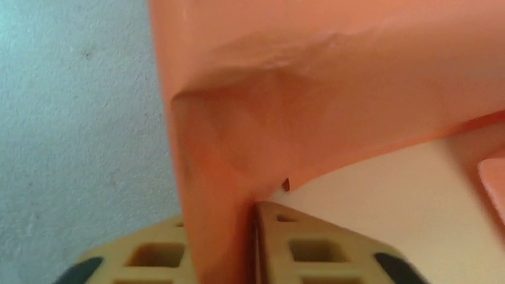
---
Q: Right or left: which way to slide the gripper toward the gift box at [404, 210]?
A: right
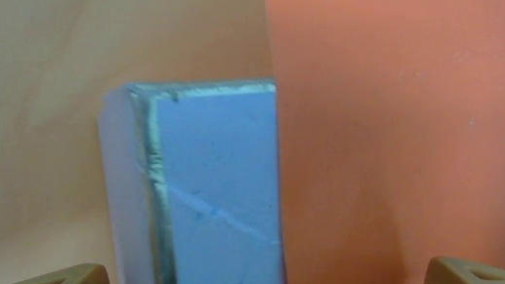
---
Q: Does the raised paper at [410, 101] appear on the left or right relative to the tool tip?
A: right
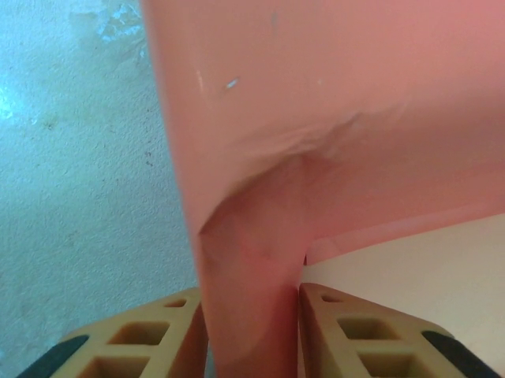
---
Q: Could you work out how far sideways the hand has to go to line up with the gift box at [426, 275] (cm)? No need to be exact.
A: 6 to the right
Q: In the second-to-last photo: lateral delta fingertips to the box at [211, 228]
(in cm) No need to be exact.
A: 1 to the left
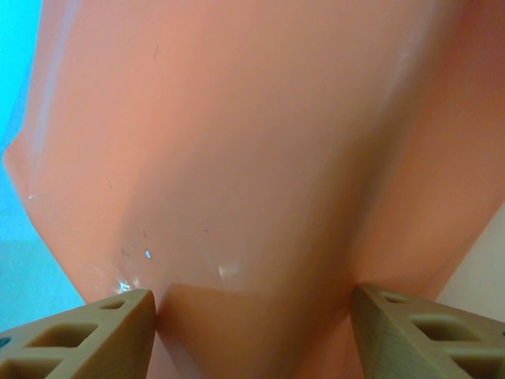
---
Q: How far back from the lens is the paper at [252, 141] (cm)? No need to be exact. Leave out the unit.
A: 8
